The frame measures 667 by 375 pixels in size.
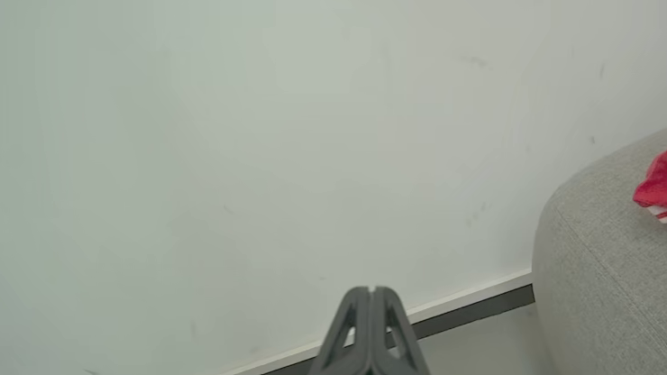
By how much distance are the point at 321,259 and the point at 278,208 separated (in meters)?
0.11

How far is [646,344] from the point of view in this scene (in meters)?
0.24

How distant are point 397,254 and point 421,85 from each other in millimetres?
273

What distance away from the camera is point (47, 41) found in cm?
67.0

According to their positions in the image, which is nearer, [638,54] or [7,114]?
[638,54]

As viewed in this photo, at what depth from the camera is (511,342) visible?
692 millimetres

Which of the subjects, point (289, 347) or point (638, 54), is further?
point (289, 347)

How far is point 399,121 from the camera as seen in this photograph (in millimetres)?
657

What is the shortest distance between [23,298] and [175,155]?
1.469 feet

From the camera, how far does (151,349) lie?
34.00 inches

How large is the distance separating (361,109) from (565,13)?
29.2 centimetres

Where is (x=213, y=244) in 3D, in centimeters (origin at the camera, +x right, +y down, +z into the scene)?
(-20.4, 9.9, 76.3)

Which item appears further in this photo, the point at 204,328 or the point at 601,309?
the point at 204,328

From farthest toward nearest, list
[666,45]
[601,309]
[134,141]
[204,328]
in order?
[204,328]
[134,141]
[666,45]
[601,309]

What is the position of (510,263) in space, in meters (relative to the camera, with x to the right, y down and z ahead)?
(0.305, 0.129, 0.725)

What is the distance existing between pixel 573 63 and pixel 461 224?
0.28 meters

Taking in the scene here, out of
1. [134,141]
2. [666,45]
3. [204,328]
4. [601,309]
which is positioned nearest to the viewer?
[601,309]

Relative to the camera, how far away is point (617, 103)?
24.22 inches

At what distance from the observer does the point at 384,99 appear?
650 millimetres

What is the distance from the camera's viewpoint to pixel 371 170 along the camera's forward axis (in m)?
0.69

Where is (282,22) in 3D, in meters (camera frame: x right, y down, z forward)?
(-0.064, -0.210, 0.629)

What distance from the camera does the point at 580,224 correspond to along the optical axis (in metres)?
0.36

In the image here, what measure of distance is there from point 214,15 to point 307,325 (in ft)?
1.71
